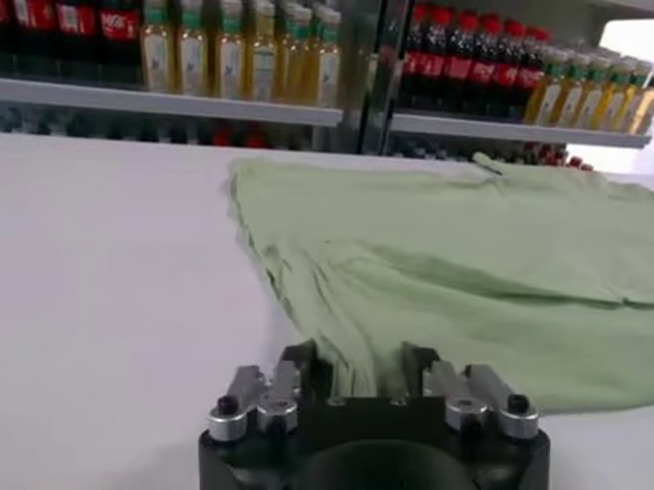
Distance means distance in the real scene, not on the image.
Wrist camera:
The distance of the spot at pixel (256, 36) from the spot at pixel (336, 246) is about 773 millimetres.
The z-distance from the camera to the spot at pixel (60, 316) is 233 millimetres.
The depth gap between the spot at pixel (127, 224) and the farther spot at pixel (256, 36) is 607 millimetres.
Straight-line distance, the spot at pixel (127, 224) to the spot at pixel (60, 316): 104 millimetres.
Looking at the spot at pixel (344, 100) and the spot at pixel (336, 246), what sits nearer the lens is the spot at pixel (336, 246).
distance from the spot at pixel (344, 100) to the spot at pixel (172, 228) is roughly 776 millimetres
